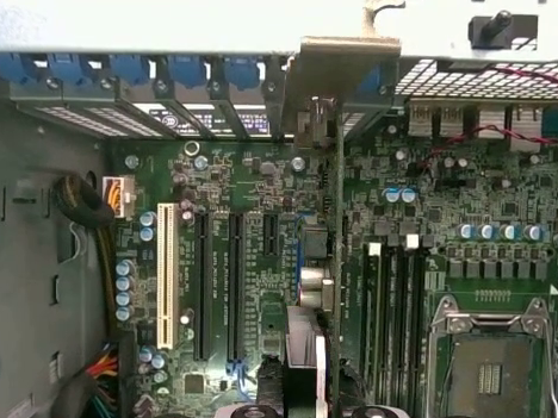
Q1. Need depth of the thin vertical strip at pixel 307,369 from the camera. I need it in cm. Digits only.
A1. 12.8

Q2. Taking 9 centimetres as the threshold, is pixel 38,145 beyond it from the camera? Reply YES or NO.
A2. YES

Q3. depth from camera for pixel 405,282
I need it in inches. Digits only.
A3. 11.0

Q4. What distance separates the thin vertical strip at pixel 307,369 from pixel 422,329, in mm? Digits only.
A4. 174

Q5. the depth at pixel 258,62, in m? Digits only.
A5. 0.171

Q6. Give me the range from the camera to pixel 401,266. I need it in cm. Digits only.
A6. 28.0

